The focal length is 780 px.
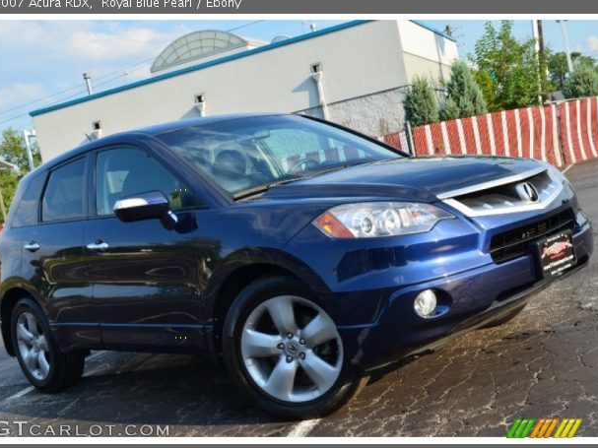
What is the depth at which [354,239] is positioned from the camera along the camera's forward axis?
3597 millimetres

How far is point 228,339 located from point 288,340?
34 cm

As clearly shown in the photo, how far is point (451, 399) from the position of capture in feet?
12.8

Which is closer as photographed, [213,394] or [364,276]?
[364,276]

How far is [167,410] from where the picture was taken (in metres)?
4.72

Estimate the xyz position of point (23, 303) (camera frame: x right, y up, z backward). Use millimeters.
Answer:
(-2051, -593, -5791)

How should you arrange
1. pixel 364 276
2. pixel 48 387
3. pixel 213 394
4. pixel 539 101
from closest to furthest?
1. pixel 364 276
2. pixel 213 394
3. pixel 48 387
4. pixel 539 101

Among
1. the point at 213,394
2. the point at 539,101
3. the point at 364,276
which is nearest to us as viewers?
the point at 364,276

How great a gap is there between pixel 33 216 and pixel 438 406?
3416mm

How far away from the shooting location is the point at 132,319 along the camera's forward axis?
470cm

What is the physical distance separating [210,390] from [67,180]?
179 cm

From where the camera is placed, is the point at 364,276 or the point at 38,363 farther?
the point at 38,363

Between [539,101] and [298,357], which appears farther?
[539,101]

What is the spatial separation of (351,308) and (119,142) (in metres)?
2.14

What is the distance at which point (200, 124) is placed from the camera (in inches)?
197

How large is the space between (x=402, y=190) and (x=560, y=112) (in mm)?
17402

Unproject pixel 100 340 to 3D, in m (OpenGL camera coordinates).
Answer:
(-1.27, -0.74, -4.98)

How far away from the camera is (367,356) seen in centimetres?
361

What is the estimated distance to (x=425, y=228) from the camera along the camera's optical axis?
3.60 meters

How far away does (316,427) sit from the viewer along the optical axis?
3.84 meters

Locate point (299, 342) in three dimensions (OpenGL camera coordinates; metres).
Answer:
(0.00, -0.59, -3.88)

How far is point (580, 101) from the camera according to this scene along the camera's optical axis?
20.2m

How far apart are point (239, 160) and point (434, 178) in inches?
47.8
